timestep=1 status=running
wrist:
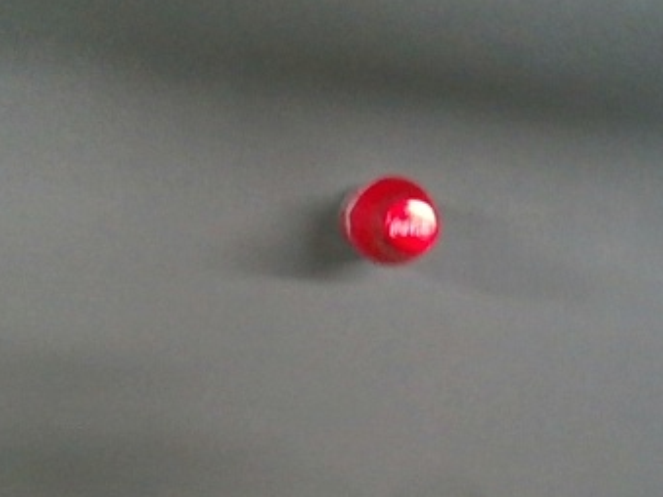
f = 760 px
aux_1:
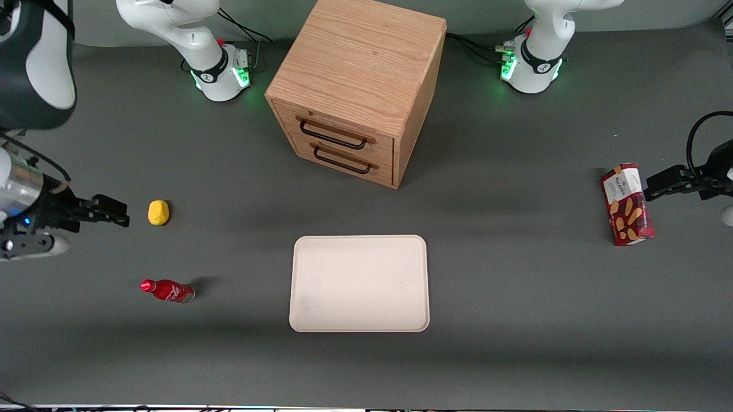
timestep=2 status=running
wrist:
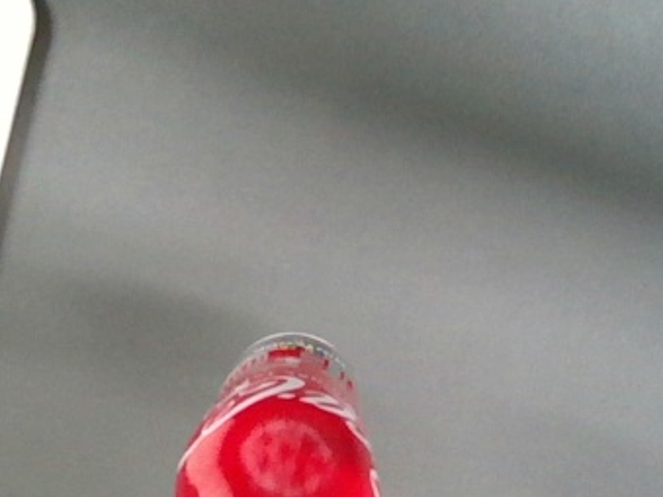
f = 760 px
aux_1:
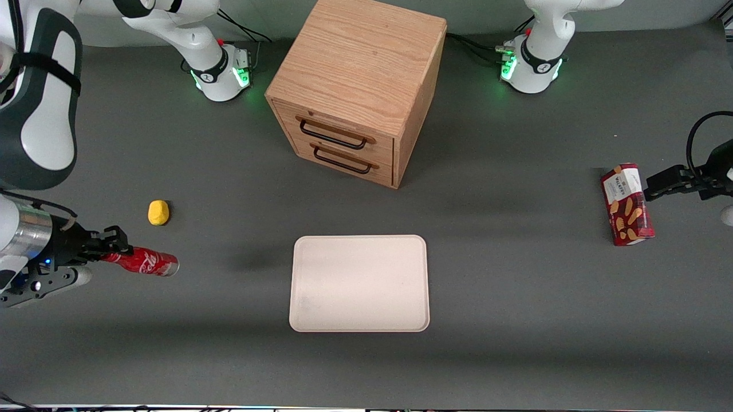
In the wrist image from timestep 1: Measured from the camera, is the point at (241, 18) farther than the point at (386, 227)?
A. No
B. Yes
B

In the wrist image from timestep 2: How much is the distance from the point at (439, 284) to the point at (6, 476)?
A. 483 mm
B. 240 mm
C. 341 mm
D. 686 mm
C

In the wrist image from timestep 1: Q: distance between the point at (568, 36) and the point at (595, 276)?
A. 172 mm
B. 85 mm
A

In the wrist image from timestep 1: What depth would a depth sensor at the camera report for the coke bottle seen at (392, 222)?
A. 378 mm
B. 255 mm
A

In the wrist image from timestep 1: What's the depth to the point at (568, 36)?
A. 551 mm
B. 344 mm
A

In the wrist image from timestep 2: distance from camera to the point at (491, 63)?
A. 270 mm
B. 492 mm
B

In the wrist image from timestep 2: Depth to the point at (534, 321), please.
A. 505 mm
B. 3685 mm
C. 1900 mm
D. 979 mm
A

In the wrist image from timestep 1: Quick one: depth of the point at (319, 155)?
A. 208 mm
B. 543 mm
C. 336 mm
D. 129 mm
B

